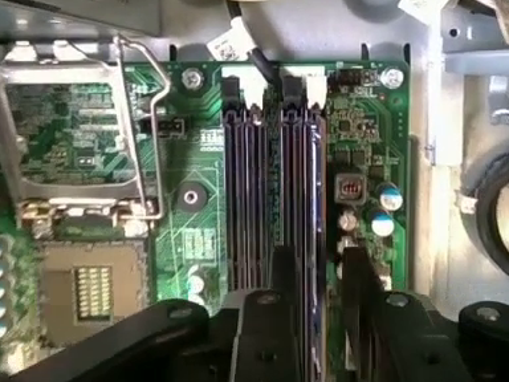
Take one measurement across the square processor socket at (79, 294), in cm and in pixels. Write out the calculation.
Actual size: about 4.0 cm
Edges: (43, 296), (146, 292)
Size in pixels = sqrt((146 - 43)^2 + (296 - 292)^2) = 103 px
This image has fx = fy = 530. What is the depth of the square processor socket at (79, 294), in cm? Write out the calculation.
Distance = focal length * actual size / size in pixels = 530 * 4.0 / 103 = 20.6 cm
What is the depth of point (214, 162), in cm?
19.3
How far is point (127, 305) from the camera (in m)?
0.195
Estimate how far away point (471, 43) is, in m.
0.194
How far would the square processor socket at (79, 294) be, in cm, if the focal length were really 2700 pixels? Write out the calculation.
Distance = focal length * actual size / size in pixels = 2700 * 4.0 / 103 = 104.9 cm
